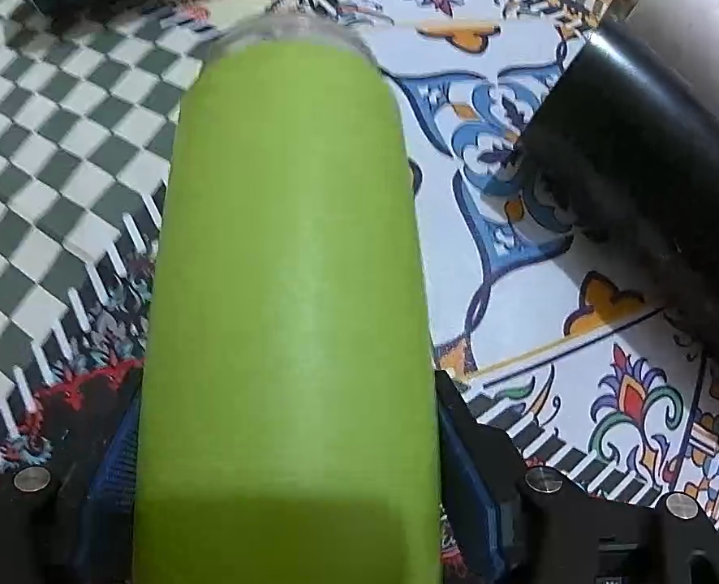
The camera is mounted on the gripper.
Of the surface at (582, 414) and the surface at (572, 520), the one farther from the camera is the surface at (582, 414).
The surface at (318, 47) and the surface at (287, 260) are 0.06 meters apart.
From the lens, the surface at (556, 304) is about 0.16 meters away.
When the surface at (287, 260) and the surface at (318, 47) are compared by distance to the camera, the closer is the surface at (287, 260).
The camera is separated from the surface at (146, 107) by 0.16 meters.
The 3D distance between the surface at (146, 107) and the surface at (561, 446) comes to 0.19 meters.
The distance from the surface at (582, 414) to the surface at (572, 520) is 0.09 meters.
Looking through the camera, the surface at (561, 446) is about 0.15 meters away.
